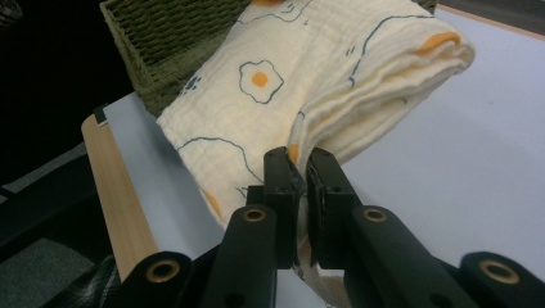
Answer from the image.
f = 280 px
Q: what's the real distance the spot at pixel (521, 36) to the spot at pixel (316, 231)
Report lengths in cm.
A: 43.9
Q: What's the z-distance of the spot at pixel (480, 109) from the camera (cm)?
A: 30.0
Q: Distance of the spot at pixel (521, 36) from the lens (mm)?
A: 351
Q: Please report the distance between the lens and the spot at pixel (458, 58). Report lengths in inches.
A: 4.7
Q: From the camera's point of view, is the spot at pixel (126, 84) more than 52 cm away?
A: yes
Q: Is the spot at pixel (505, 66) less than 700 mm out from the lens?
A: yes
